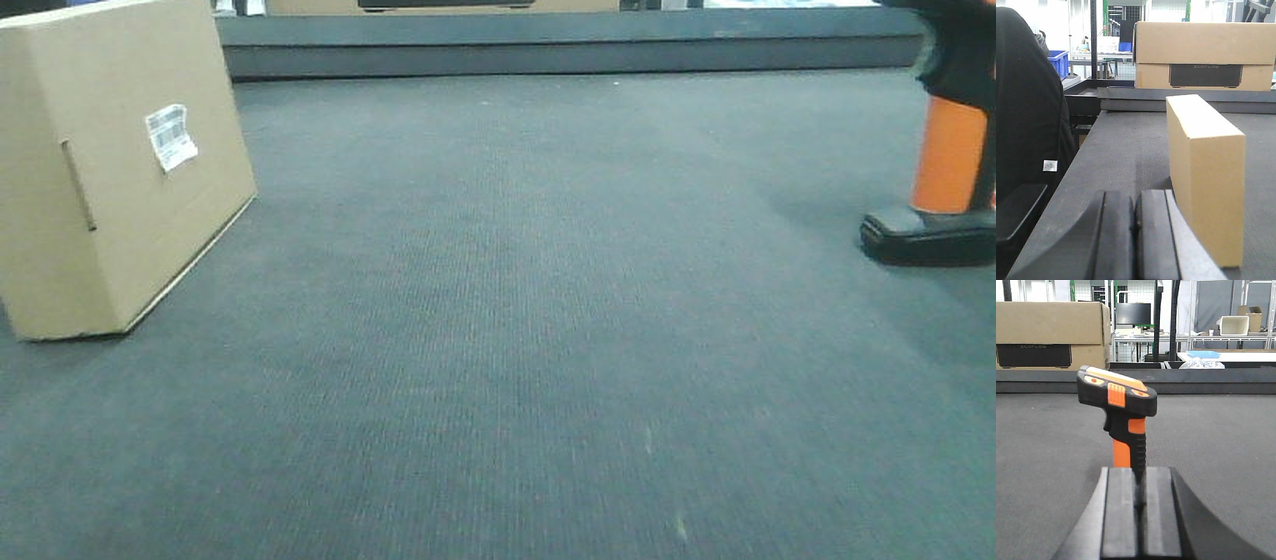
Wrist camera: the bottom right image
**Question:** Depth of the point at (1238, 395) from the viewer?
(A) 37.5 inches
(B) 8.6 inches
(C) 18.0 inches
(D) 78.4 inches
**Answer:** (A) 37.5 inches

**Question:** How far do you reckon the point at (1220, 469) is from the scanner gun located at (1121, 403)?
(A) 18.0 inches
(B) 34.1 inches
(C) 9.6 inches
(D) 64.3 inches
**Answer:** (C) 9.6 inches

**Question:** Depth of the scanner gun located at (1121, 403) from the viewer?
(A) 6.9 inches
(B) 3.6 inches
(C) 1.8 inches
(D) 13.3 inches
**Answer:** (D) 13.3 inches

